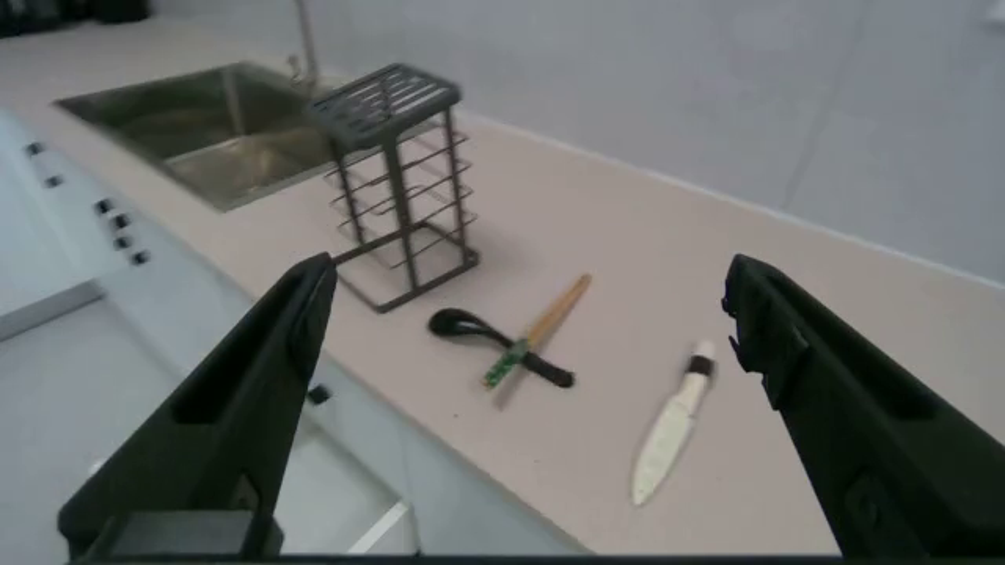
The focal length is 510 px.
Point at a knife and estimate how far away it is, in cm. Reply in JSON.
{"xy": [672, 426], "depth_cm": 44.6}
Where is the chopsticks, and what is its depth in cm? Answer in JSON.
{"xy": [539, 330], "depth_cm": 52.7}
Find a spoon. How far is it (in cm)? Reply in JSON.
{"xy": [457, 324], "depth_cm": 52.2}
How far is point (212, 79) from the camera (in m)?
1.248
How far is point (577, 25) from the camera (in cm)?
82.7
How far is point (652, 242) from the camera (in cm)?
69.6
